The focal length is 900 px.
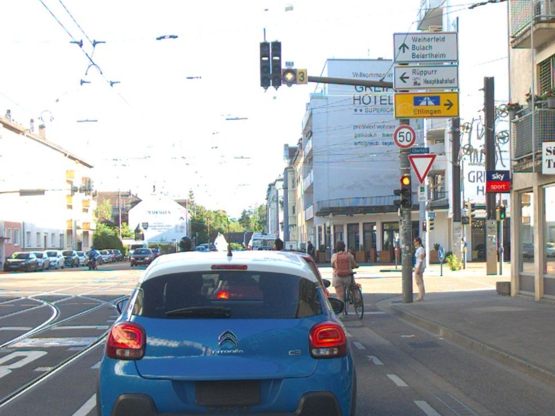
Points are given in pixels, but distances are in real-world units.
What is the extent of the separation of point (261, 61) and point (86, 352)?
1142 centimetres

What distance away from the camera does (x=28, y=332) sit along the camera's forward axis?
54.4 ft

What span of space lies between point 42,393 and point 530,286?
1515 cm

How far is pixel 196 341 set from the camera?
18.2 feet

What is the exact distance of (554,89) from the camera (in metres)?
18.9

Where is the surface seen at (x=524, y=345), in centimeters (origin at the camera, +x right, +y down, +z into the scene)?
(346, 183, 1234)

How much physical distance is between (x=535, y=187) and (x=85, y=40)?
10684mm

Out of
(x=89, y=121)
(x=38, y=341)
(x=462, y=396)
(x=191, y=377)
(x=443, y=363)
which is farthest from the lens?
(x=89, y=121)

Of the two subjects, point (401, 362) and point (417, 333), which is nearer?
point (401, 362)

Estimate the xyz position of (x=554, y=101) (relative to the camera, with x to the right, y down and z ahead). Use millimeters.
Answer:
(5884, -2154, 18883)

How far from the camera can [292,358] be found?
5.57 m

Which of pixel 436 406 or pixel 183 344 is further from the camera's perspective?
pixel 436 406

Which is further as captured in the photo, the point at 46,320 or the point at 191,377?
the point at 46,320

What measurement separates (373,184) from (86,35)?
58202 millimetres

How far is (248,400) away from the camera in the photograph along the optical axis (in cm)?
545

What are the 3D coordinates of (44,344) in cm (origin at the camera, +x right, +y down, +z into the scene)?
(-371, 208, 1450)

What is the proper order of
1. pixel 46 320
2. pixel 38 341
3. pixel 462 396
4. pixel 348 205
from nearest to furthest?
pixel 462 396 < pixel 38 341 < pixel 46 320 < pixel 348 205

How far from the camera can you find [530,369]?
10.7 m

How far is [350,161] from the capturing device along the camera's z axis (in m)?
74.2

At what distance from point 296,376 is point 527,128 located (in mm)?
15657

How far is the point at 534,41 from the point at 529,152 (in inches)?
92.2

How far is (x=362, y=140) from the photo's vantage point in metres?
74.3

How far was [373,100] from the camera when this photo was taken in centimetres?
7449
